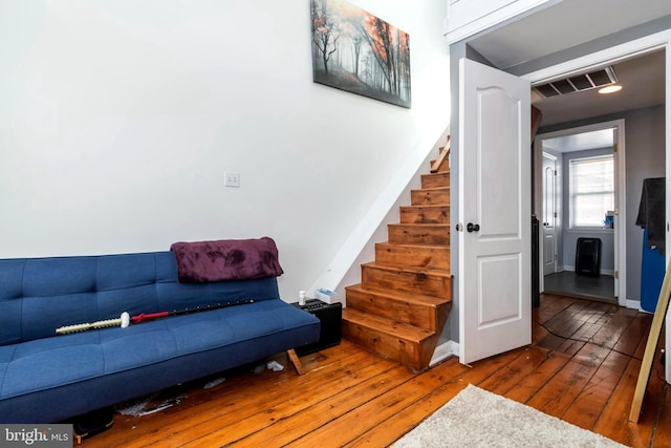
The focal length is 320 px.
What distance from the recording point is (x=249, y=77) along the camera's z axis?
2527mm

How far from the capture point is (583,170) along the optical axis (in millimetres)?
5938

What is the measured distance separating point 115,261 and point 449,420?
202 centimetres

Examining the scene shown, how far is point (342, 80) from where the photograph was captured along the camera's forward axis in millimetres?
3090

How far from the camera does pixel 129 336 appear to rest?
1.57 metres

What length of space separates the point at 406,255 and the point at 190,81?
2173mm

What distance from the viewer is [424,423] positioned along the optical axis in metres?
1.54

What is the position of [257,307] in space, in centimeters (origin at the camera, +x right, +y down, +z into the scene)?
(-51, 54, 207)

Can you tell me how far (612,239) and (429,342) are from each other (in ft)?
17.8

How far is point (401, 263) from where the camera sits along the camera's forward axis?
287 cm

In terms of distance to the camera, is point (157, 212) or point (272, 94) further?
point (272, 94)

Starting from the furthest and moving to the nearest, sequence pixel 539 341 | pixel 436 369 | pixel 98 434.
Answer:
pixel 539 341 > pixel 436 369 > pixel 98 434

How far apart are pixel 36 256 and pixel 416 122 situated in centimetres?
362

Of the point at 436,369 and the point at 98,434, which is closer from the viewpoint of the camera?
the point at 98,434

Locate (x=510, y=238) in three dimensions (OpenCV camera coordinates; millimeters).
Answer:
(1285, 108, 2348)

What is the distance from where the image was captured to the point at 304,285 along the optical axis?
9.34 ft

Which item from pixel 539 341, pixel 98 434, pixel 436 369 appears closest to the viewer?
pixel 98 434

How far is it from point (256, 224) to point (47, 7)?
1.75 m

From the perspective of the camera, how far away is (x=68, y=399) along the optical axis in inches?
48.9

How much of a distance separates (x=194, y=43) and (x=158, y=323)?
1.91 meters

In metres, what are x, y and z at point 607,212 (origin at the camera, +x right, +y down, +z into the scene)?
(4.82, -0.20, 5.65)

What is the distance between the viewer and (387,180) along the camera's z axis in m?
3.49

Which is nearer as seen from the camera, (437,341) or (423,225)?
(437,341)
